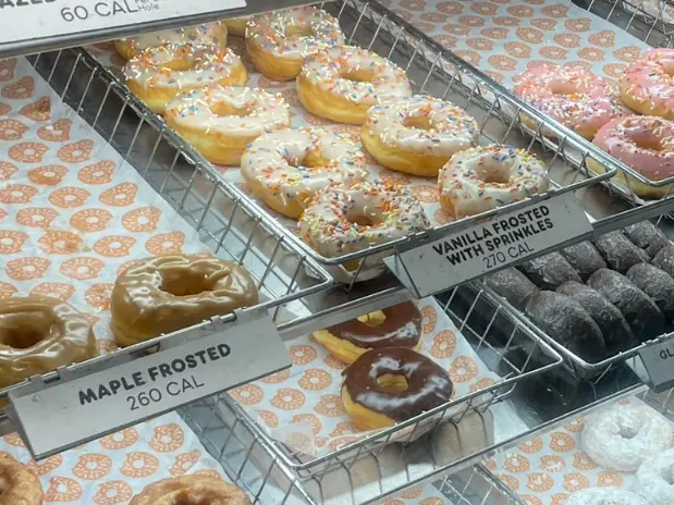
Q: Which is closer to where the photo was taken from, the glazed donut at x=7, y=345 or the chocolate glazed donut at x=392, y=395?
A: The glazed donut is closest.
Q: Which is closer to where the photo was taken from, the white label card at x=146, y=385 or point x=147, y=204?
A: The white label card at x=146, y=385 is closest.
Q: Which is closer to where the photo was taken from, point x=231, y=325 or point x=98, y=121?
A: Point x=231, y=325 is closest.
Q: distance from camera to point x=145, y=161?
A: Point x=145, y=161 sits about 117.8 centimeters away.
